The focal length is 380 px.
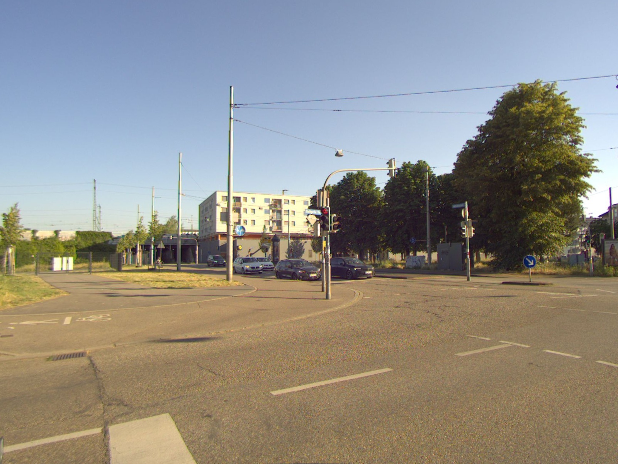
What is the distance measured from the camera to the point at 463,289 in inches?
573

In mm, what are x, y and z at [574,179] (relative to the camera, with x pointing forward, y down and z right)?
(30002, -3940, 21068)

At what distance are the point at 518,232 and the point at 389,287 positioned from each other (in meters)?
21.6

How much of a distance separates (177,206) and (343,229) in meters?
30.5

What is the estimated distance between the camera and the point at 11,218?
99.7 ft

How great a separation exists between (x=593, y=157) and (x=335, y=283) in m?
27.1

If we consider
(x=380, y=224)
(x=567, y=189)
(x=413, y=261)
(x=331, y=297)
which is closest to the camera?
(x=331, y=297)

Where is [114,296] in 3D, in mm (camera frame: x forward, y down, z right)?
(12891, 2103, -6590)

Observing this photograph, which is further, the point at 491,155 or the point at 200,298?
the point at 491,155

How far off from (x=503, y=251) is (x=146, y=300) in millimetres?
31163

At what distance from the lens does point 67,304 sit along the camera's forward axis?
446 inches

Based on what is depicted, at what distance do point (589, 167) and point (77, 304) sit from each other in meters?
35.0

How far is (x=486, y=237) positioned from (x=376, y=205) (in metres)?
20.3

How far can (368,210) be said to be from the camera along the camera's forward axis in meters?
55.0

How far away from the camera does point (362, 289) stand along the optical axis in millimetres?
15487

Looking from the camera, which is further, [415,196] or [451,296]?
[415,196]

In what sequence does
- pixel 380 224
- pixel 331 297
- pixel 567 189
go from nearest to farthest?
1. pixel 331 297
2. pixel 567 189
3. pixel 380 224

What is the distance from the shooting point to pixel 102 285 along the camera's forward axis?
56.2 ft

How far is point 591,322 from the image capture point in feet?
24.7

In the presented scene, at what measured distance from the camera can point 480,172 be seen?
31.2 meters

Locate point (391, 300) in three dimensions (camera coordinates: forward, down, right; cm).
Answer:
(1205, 209, 264)

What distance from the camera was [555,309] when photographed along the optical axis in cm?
912

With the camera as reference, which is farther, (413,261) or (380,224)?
(380,224)
